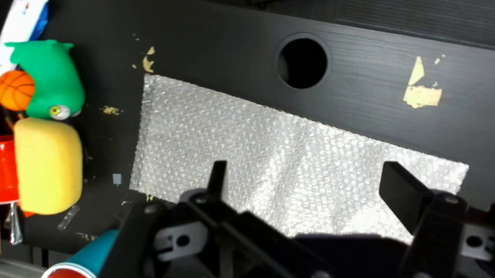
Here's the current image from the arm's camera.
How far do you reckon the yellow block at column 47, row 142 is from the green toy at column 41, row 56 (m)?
Looks like 0.126 m.
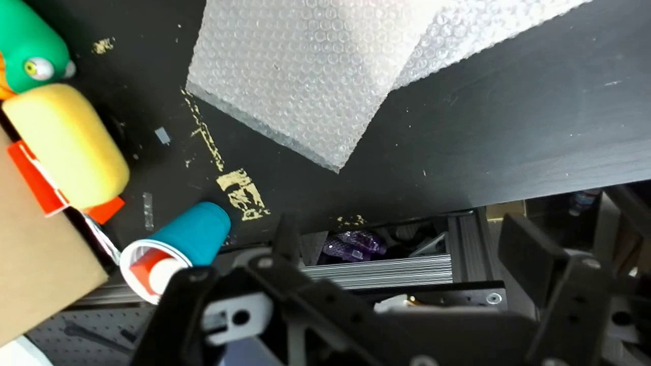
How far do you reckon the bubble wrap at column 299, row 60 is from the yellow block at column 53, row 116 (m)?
Looks like 0.289 m.
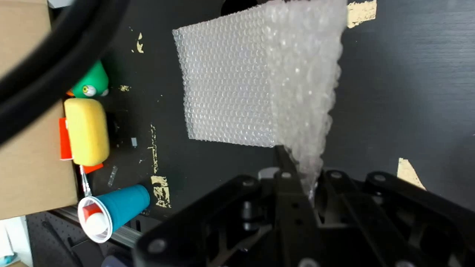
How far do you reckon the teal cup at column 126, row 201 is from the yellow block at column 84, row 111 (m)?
Looks like 0.213 m.
